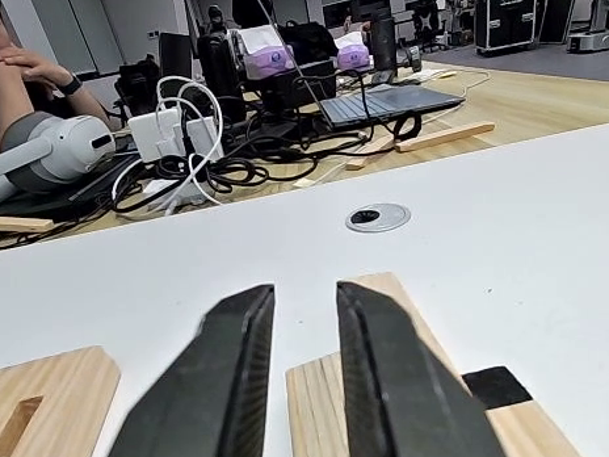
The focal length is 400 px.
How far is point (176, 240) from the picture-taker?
1.286 feet

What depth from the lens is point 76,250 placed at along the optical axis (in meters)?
0.42

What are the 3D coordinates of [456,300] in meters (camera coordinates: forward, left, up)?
(0.233, -0.090, -0.043)

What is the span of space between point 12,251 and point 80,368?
333mm

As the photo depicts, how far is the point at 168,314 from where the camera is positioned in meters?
0.28

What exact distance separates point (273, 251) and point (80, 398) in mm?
181

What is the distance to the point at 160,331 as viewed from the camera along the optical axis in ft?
0.85

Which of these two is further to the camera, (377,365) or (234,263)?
(234,263)

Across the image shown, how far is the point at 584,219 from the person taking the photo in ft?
0.93

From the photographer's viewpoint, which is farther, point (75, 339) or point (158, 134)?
point (158, 134)

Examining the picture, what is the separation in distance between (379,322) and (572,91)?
2.410 feet

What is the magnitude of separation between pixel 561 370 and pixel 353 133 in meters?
0.56

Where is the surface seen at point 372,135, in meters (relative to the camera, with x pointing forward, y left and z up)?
(0.634, -0.105, 0.142)

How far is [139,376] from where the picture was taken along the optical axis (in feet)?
0.74

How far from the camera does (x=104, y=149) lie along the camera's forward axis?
0.67 metres

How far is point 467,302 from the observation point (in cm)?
22.8

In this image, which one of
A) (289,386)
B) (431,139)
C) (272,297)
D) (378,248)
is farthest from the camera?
(431,139)

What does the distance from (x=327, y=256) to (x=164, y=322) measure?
12.8cm

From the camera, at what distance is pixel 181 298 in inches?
11.54

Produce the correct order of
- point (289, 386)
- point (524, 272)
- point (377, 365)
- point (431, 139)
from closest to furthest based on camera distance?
point (377, 365), point (289, 386), point (524, 272), point (431, 139)

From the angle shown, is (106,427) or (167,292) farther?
(167,292)

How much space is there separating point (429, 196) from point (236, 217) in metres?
0.19

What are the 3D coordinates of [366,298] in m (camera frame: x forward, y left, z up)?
(0.082, -0.013, -0.015)
